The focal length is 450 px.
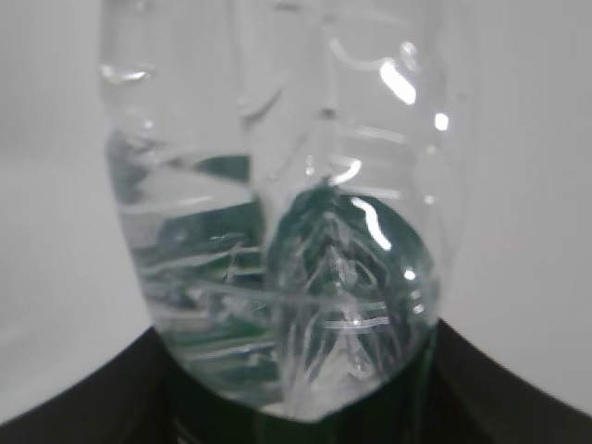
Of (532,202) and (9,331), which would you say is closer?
(9,331)

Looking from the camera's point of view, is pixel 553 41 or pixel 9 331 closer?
pixel 9 331

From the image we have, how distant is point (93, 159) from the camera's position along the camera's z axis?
0.829ft

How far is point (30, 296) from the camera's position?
0.207 metres

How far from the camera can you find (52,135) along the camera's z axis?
0.732 feet

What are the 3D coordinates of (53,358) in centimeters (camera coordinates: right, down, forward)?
(-11.7, 7.3, 21.9)

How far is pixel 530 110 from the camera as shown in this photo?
0.885 ft

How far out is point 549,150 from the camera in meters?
0.268

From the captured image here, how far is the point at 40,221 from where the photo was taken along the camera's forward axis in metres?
0.214

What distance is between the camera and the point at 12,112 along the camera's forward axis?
0.655ft

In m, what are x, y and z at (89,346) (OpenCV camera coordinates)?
(-0.110, 0.074, 0.240)

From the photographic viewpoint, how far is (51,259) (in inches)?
8.63

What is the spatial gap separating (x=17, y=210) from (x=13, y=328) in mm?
51

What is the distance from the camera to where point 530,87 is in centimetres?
27.0

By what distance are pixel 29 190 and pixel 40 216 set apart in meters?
0.014

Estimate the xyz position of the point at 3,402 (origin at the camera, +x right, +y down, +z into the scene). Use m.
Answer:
(-0.122, 0.082, 0.188)

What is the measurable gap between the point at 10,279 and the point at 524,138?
0.906 ft

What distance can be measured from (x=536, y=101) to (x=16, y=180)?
27.7cm

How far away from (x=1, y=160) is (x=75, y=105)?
57 millimetres

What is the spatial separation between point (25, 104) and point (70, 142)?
0.106 ft
